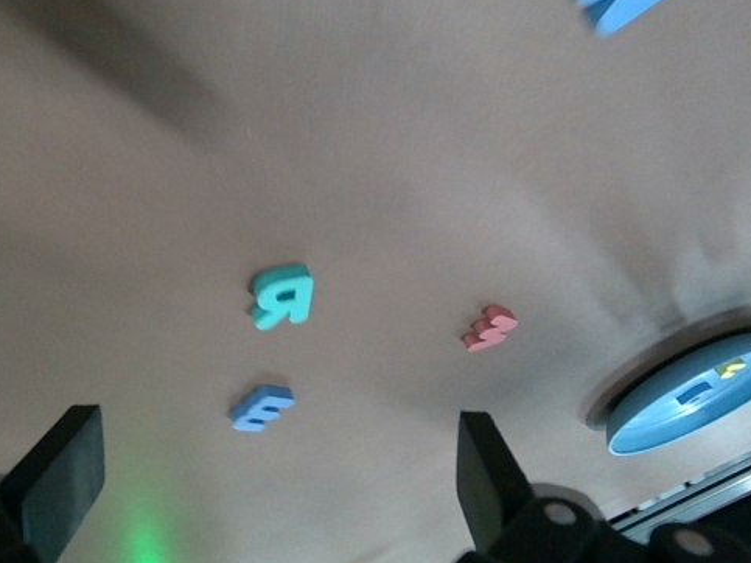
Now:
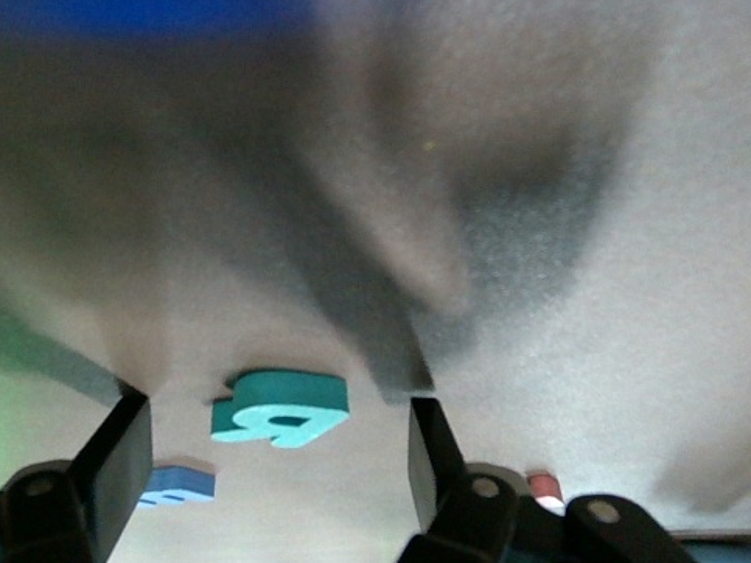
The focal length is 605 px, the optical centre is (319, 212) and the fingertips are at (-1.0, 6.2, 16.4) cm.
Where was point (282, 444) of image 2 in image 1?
[296, 319]
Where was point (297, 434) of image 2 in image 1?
[298, 306]
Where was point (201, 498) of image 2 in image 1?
[287, 403]
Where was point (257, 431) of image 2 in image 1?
[277, 312]
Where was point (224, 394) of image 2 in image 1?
[252, 300]
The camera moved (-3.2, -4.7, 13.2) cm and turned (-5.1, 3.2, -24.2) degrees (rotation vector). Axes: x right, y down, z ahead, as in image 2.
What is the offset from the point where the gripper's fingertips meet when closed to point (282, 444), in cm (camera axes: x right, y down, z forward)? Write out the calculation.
In image 1: (296, 319)
Lens distortion: small
Corrected for the turn = (296, 319) rotated by (5.1, -3.2, 24.2) degrees = (233, 240)
Disparity in y = 240 - 444 = -204 px
Pixels from centre = 240 - 212 = 28 px
Depth = (focal length · move down - pixels from centre · move ahead) / disparity = (605 · (-4.7) - 28 · 13.2) / (-204) = (-2843.5 - 369.6) / (-204) = -3213.1 / (-204) = 15.8 cm
Right of the camera = (x - centre x) · depth / focal length = (282 - 319) · 15.8 / 605 = -1.0 cm
Down from the camera = (y - centre y) · depth / focal length = (444 - 212) · 15.8 / 605 = 6.1 cm
From the fingertips = (right, down, depth) - fingertips = (-1.0, 6.1, 15.8) - (-1.0, 6.2, 16.4) = (0.0, -0.1, -0.6) cm
Would closing now pinch that exact spot? yes
